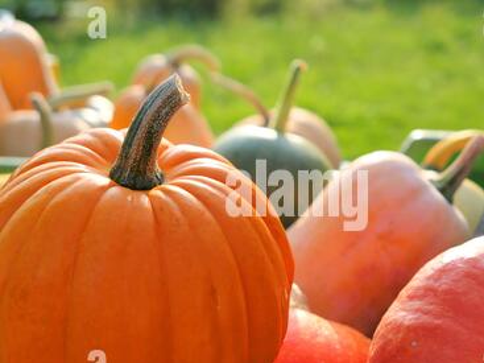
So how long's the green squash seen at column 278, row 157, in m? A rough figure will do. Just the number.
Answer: 0.2
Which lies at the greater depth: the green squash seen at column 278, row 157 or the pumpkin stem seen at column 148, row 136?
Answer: green squash
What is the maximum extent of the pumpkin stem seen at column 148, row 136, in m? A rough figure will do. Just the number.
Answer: 0.1
